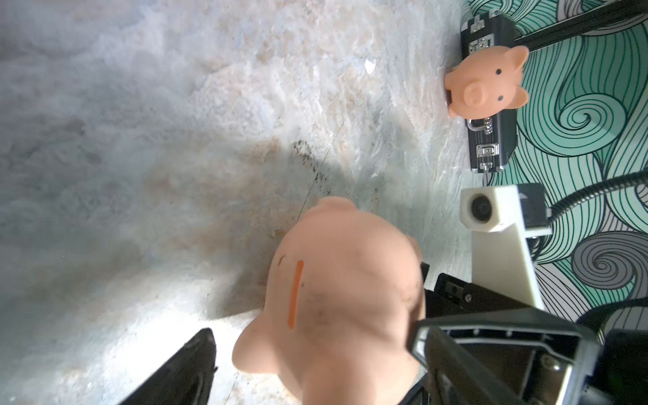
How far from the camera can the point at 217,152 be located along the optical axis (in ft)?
0.480

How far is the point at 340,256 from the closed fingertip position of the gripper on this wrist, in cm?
3.4

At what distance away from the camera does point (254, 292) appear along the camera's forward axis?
6.54 inches

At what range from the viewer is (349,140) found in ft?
0.770

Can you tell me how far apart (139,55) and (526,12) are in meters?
0.847

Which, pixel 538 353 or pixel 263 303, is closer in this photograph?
pixel 538 353

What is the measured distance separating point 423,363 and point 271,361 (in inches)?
2.97

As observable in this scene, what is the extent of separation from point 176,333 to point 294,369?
7.7 cm

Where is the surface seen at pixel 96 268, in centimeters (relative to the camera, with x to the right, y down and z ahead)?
(-10.8, 2.8, 11.0)

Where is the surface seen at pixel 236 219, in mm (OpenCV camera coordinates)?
(-57, 8, 155)

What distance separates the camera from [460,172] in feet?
1.623

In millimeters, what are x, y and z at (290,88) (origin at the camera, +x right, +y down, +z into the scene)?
(-23, -89, 183)

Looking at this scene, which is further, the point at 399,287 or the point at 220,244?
the point at 220,244

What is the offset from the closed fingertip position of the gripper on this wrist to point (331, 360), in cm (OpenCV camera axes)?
(0.5, 1.2, 0.2)

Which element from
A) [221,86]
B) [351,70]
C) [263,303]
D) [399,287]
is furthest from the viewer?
[351,70]

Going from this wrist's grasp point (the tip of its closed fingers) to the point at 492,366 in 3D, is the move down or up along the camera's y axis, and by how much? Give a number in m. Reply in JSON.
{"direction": "down", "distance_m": 0.028}

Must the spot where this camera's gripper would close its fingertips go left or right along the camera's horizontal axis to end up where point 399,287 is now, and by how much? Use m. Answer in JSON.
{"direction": "right", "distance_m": 0.039}

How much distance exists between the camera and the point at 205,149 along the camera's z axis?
0.463 ft

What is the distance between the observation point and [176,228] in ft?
0.432

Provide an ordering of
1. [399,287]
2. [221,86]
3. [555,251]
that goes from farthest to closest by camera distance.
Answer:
[555,251], [221,86], [399,287]

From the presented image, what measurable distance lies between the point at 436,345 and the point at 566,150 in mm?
781

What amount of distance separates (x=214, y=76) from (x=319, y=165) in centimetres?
10.1

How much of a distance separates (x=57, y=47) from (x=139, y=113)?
0.114 feet

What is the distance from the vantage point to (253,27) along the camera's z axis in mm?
161

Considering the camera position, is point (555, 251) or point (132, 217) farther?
point (555, 251)

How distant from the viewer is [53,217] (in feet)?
0.329

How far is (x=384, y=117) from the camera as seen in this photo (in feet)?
0.914
